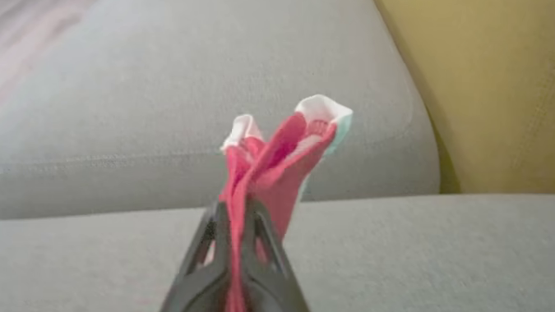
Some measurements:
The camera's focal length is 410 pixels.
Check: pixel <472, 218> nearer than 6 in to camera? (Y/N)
N

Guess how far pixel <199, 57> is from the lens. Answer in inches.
20.9 in

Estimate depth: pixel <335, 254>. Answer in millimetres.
271 mm

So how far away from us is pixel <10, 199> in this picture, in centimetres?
44.5 cm

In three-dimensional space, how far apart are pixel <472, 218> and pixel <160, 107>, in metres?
0.331 m

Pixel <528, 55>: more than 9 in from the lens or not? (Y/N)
Y

